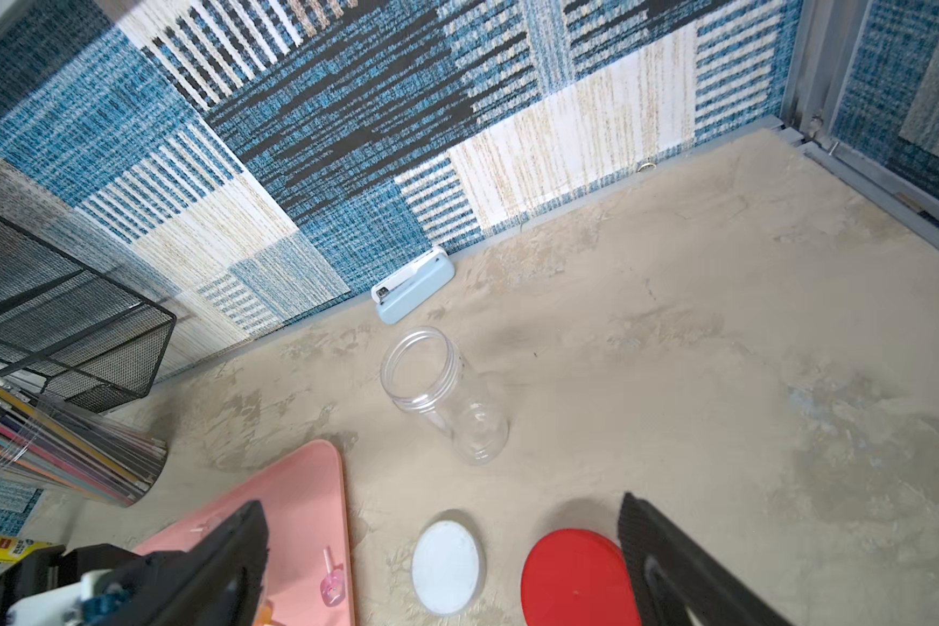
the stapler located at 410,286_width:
5.1 cm
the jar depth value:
24.5 cm
